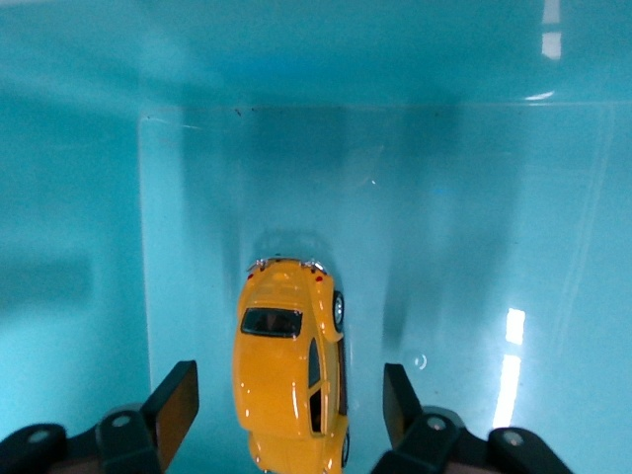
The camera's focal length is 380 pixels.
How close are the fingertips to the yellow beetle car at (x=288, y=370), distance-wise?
1.6 cm
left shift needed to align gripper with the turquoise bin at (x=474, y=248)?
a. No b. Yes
a.
